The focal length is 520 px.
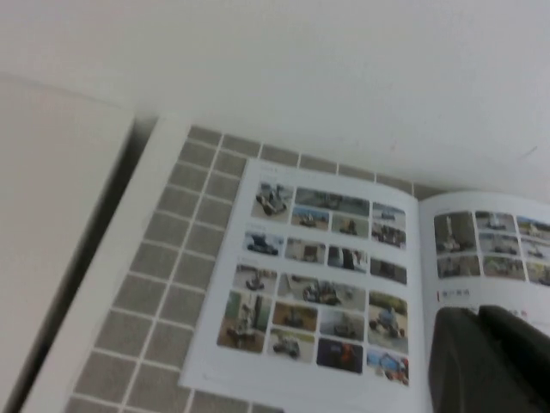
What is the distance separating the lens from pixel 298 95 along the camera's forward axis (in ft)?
1.938

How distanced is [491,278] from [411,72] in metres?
0.239

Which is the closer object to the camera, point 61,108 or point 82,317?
point 82,317

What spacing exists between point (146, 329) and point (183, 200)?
17.2 centimetres

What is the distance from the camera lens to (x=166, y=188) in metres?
0.602

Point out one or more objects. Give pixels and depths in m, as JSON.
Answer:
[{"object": "book", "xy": [326, 274], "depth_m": 0.554}]

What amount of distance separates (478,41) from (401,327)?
28.8cm

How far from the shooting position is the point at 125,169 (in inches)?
25.45

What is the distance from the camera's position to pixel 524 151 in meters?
0.596

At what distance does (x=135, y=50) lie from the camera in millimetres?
585

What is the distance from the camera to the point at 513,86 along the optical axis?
1.743ft

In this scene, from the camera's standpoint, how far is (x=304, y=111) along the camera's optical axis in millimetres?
607

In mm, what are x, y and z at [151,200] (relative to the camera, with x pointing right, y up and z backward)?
(-136, 16, -586)

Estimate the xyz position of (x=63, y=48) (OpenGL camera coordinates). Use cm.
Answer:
(-24.2, 19.2, -60.4)

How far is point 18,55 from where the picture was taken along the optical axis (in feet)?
2.056

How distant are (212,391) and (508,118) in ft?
1.360
